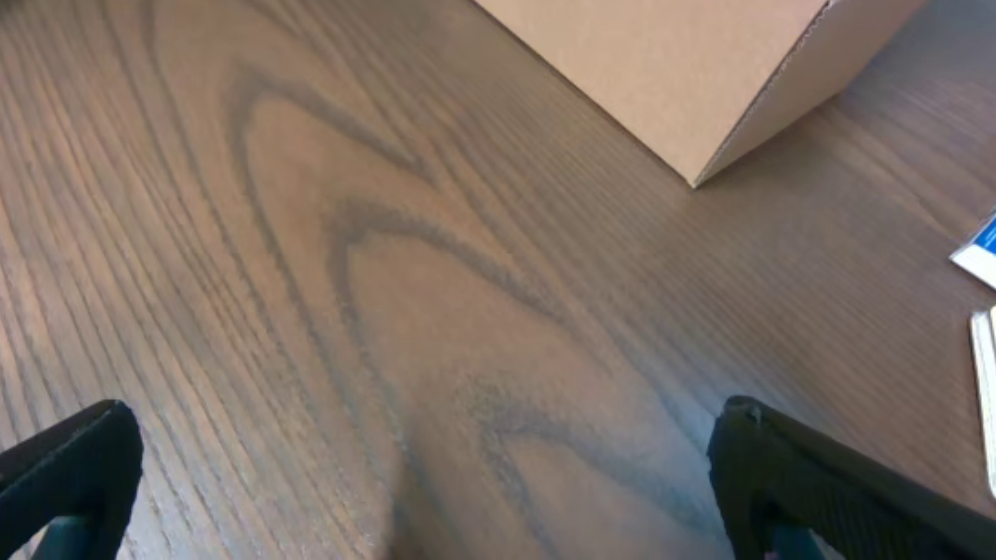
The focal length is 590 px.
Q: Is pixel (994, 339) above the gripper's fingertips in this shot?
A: Yes
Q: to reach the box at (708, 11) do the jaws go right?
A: Yes
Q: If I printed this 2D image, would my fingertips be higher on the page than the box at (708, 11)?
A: No
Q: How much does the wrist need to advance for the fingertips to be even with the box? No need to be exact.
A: 7 in
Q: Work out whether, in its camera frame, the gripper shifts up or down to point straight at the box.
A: Up
